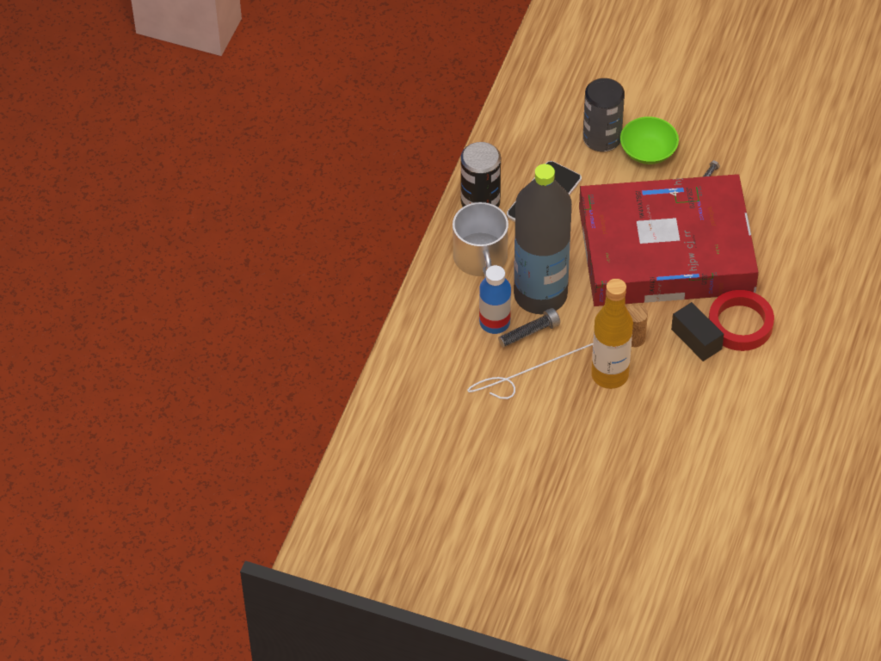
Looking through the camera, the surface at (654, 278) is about 4.34 meters away.
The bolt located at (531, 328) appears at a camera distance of 4.33 meters.
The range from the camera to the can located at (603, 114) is 4.49 meters.
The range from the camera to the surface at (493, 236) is 4.47 meters.
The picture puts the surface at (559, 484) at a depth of 4.19 meters.
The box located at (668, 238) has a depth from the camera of 4.39 meters.
